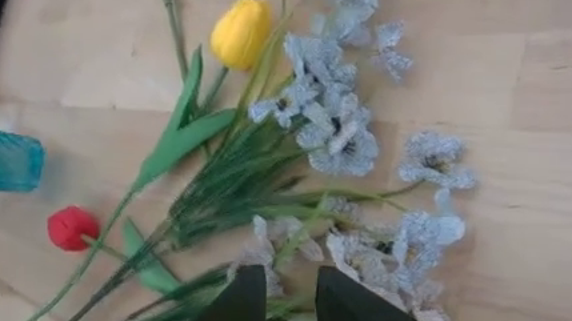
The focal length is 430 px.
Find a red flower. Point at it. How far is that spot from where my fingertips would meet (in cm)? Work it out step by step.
Where the fingertips would meet: at (293, 278), depth ~ 10.9 cm
Red flower: at (71, 224), depth ~ 33.9 cm
Forward = object depth - fingertip depth = 33.9 - 10.9 = 23.0 cm
Right of the fingertips ~ -15.5 cm
Down from the fingertips ~ -0.4 cm
Distance = sqrt(forward**2 + right**2 + down**2) = sqrt(23.0**2 + (-15.5)**2 + (-0.4)**2) = 27.7 cm
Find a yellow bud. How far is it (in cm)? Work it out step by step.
Position in the image: (243, 28)
Edges: (218, 21), (264, 41)
Apparent size = sqrt((264 - 218)**2 + (41 - 21)**2) = 50 px
Physical size ~ 3.2 cm
Distance = focal length * physical size / apparent size = 430 * 3.2 / 50 = 27.5 cm
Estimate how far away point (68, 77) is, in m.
0.43
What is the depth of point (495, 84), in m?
0.20
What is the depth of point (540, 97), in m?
0.19
